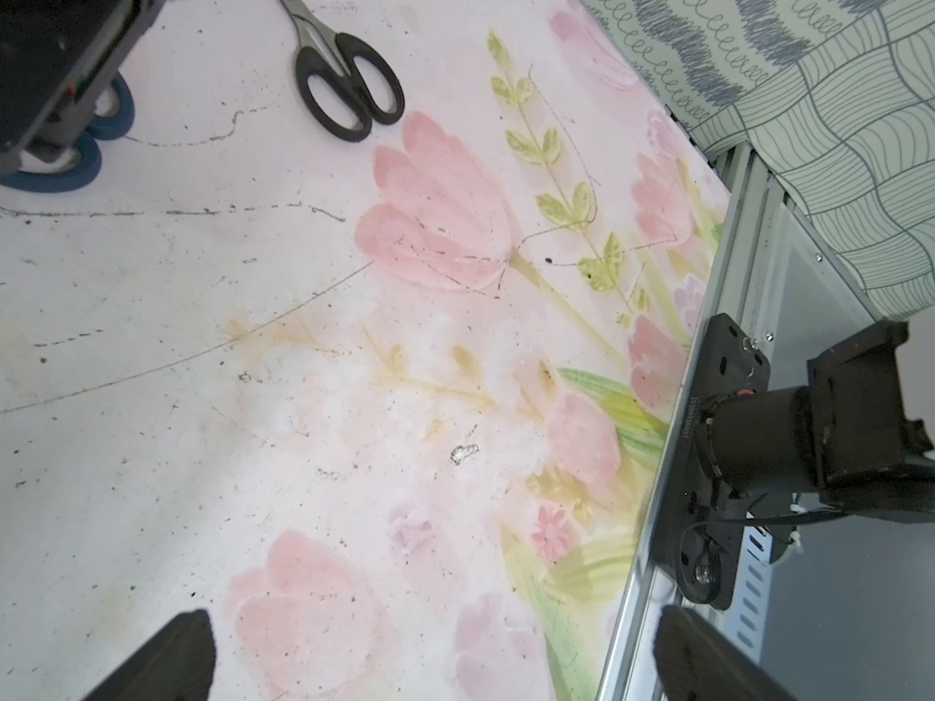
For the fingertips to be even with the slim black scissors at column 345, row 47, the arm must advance 240 mm.
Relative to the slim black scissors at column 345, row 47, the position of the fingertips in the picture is lower.
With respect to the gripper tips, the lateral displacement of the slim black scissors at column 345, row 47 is 49 mm to the left.
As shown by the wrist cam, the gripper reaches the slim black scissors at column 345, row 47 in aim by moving up.
